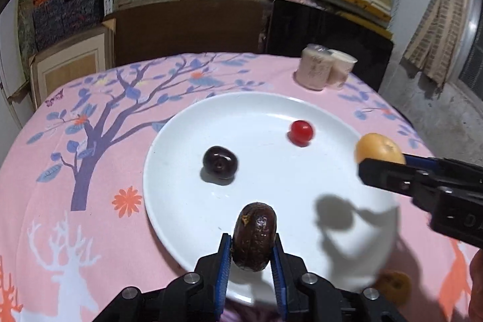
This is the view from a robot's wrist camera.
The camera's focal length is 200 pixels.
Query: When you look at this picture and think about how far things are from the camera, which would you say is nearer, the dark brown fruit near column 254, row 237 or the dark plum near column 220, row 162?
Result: Closer: the dark brown fruit
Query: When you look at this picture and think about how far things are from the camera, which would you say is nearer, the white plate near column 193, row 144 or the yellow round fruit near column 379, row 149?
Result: Closer: the yellow round fruit
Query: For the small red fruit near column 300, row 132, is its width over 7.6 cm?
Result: no
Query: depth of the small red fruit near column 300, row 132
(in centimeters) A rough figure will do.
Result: 23 cm.
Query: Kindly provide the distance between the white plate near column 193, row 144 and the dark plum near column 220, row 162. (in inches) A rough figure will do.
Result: I get 2 in.
